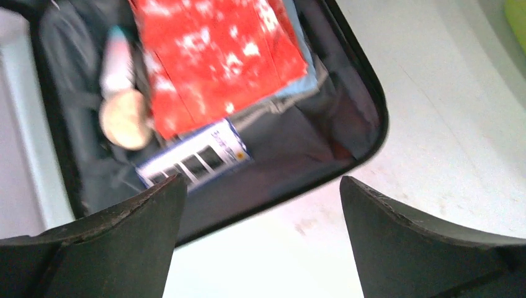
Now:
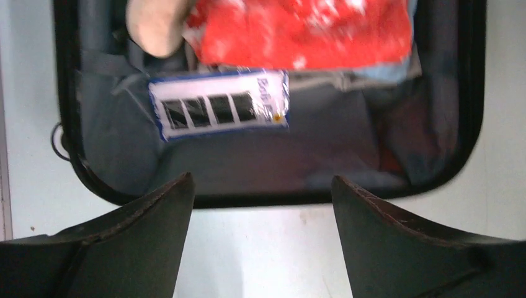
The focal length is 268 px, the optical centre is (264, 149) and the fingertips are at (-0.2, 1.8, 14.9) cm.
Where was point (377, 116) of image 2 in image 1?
[319, 119]
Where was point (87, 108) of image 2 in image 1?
[93, 203]
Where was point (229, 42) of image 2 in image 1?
[174, 116]
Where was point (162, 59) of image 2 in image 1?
[142, 149]
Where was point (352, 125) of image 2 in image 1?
[300, 135]
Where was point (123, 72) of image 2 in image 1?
[113, 168]
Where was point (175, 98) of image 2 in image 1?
[158, 172]
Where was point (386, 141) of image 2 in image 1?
[334, 136]
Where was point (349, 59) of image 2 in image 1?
[264, 89]
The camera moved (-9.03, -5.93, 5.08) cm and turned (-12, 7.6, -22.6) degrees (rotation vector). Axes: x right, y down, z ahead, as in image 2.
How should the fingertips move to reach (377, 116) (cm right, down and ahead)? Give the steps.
Same point in image 1: (319, 119)
Lens distortion: small
With the camera's turn undone = (319, 119) rotated by (12, -7.6, 22.6) degrees = (303, 80)
Parallax in x = 303 - 377 = -74 px
Pixels from centre = 303 - 264 = 39 px
Depth = (focal length · move right - pixels from centre · move ahead) / parallax = (268 · (-9.03) - 39 · 5.08) / (-74) = (-2420.04 - 198.12) / (-74) = -2618.16 / (-74) = 35.4 cm
Right of the camera = (x - centre x) · depth / focal length = (377 - 264) · 35.4 / 268 = 14.9 cm
Down from the camera = (y - centre y) · depth / focal length = (116 - 149) · 35.4 / 268 = -4.4 cm
Offset = (right, down, depth) - fingertips = (14.9, -4.4, 35.4) - (-0.2, 1.8, 14.9) = (15.1, -6.2, 20.5) cm
Would closing now pinch that exact spot? no
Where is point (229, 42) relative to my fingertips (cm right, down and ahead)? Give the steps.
Same point in image 1: (174, 116)
Lens distortion: small
With the camera's turn undone = (174, 116) rotated by (12, -7.6, 22.6) degrees = (160, 10)
Parallax in x = 160 - 229 = -69 px
Pixels from centre = 160 - 264 = -104 px
Depth = (focal length · move right - pixels from centre · move ahead) / parallax = (268 · (-9.03) - (-104) · 5.08) / (-69) = (-2420.04 - (-528.32)) / (-69) = -1891.72 / (-69) = 27.4 cm
Right of the camera ≈ -3.7 cm
Down from the camera ≈ -11.1 cm
Offset = (right, down, depth) - fingertips = (-3.7, -11.1, 27.4) - (-0.2, 1.8, 14.9) = (-3.5, -12.9, 12.5) cm
Would closing now pinch that exact spot? no
